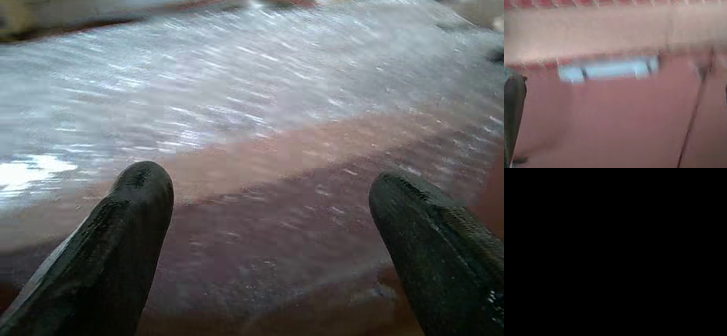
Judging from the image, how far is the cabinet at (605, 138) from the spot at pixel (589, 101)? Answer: 102 millimetres
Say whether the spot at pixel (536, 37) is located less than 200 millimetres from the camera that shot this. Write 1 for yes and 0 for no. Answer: 0
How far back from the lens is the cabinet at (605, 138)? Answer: 565 millimetres
